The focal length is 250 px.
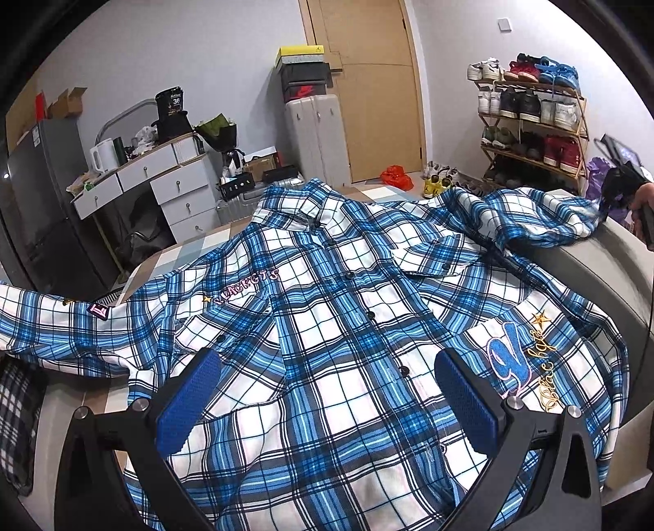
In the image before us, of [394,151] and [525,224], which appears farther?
[394,151]

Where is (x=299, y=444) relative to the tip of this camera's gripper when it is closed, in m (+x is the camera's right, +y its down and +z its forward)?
(-0.021, 0.091, 0.030)

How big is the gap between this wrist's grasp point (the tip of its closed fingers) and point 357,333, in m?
0.117

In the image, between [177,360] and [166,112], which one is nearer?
[177,360]

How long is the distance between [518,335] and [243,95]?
187.6cm

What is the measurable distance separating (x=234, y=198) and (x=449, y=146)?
5.602ft

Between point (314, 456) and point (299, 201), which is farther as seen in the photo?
point (299, 201)

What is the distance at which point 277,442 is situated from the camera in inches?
6.43

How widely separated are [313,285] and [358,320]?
0.275ft

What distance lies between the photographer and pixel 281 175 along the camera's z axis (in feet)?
3.754

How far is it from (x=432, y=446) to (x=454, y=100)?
211.4 centimetres

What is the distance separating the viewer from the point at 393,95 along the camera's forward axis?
157.0cm

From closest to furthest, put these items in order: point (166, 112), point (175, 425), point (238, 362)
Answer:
point (175, 425), point (238, 362), point (166, 112)

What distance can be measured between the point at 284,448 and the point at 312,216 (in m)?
0.354

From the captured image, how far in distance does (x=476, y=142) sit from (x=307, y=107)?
120.9 cm

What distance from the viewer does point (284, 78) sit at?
1158 millimetres

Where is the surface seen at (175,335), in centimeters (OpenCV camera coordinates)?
(-19.1, 7.1, 27.1)

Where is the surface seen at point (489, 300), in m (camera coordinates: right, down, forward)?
(0.182, 0.023, 0.238)

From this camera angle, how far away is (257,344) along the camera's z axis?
247 millimetres

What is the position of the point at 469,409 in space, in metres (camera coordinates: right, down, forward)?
(0.051, 0.046, 0.070)

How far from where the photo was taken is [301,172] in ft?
4.471

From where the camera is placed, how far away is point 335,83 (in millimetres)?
1433

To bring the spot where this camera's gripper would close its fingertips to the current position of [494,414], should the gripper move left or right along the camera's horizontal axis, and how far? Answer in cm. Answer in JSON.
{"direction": "right", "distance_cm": 5.2}

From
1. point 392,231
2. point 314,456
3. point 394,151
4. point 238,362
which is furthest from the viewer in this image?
point 394,151

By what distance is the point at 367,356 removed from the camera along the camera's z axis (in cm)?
21.9

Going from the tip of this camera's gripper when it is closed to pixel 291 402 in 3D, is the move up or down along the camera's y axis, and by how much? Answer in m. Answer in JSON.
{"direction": "down", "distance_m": 0.069}

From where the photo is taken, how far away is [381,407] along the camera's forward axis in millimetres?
179
